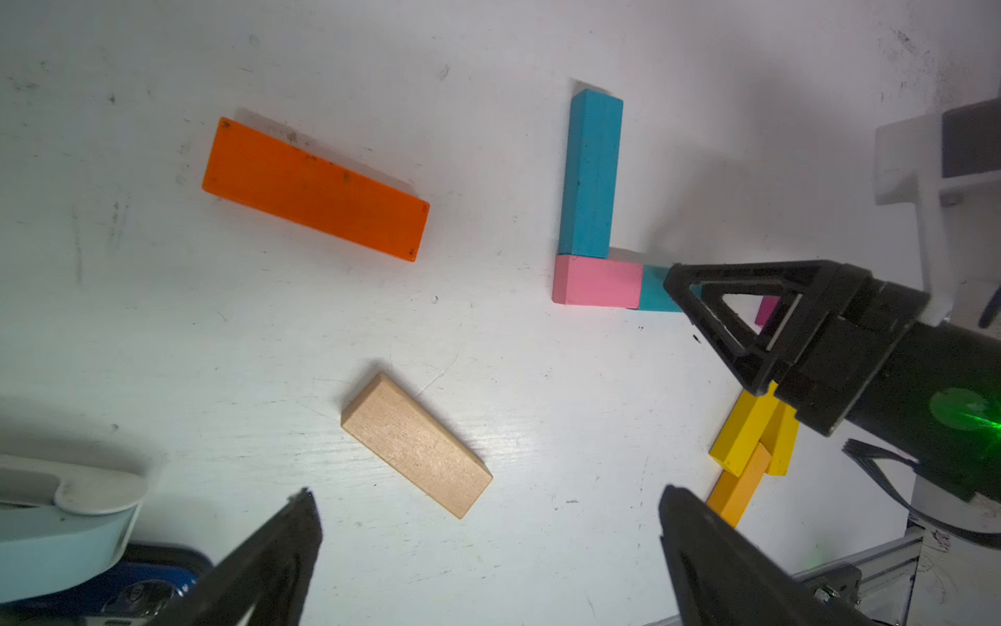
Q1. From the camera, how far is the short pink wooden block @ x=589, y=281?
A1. about 21.7 cm

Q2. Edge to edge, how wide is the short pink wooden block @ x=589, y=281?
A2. about 2.8 cm

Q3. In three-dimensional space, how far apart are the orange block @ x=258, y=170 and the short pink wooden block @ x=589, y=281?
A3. about 17.7 cm

